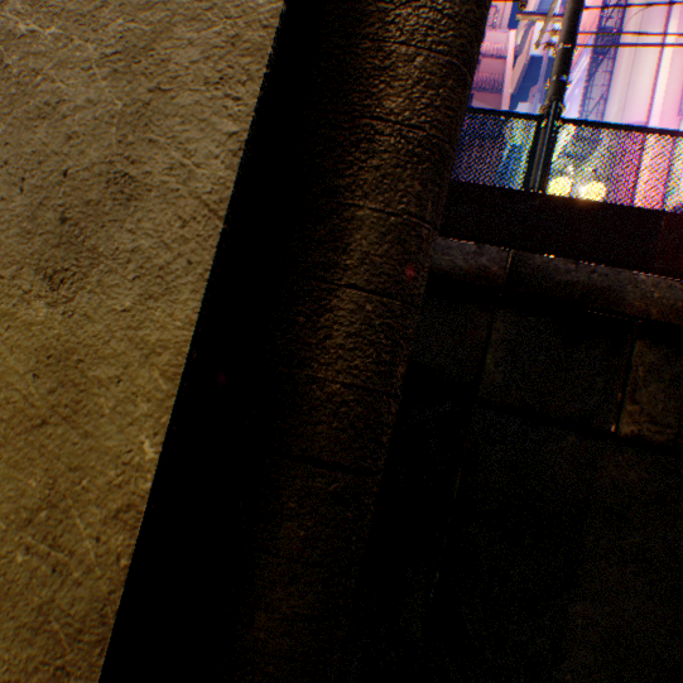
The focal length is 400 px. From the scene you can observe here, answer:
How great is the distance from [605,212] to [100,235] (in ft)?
14.5

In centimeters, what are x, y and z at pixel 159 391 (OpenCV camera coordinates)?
(-68, 18, 150)

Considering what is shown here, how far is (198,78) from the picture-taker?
1.56 meters

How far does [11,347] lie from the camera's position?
1617 mm

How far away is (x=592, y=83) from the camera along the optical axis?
17412 mm

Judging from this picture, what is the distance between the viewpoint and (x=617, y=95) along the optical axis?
1446 cm

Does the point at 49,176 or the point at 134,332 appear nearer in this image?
the point at 134,332

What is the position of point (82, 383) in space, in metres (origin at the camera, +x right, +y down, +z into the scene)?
(-1.01, 0.16, 1.56)

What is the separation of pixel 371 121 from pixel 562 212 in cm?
307

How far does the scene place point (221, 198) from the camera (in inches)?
59.6

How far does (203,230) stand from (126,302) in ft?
1.36

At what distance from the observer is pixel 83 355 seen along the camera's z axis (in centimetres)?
156

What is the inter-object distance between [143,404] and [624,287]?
3914 millimetres

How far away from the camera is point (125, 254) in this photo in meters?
1.56

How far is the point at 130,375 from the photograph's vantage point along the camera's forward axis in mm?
1527

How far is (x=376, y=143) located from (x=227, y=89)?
69 cm

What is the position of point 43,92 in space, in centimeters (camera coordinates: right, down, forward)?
(-132, -110, 168)

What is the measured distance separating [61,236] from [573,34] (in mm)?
6014

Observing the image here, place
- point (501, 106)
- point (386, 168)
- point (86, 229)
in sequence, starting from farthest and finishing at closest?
1. point (501, 106)
2. point (386, 168)
3. point (86, 229)

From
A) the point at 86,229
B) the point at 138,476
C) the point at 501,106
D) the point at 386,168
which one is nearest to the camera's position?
the point at 138,476

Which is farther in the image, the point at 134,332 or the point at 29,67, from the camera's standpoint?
the point at 29,67

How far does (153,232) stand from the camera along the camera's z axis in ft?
5.09

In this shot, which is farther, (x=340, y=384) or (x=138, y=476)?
(x=340, y=384)
